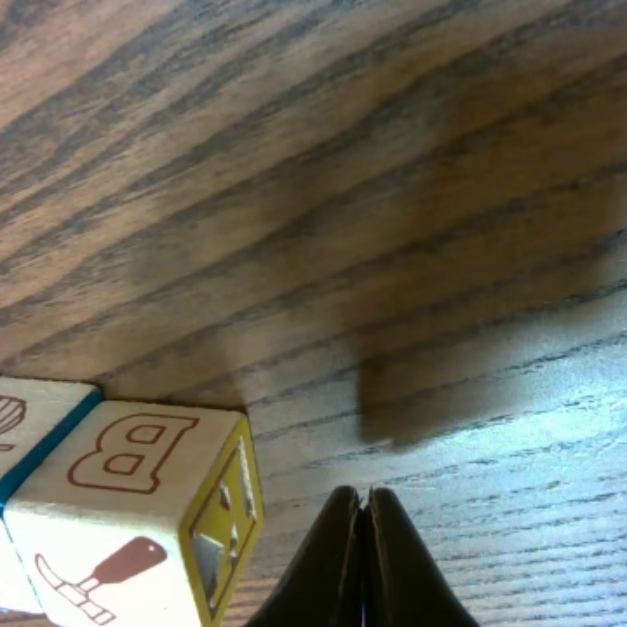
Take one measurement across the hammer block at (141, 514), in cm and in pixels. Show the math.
Real size ≈ 4.6 cm
Endpoints: (6, 514), (263, 514)
Size in pixels = 263 − 6 = 257 px
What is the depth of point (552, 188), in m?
0.080
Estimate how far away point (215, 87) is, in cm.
8.2
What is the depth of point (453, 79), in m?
0.076
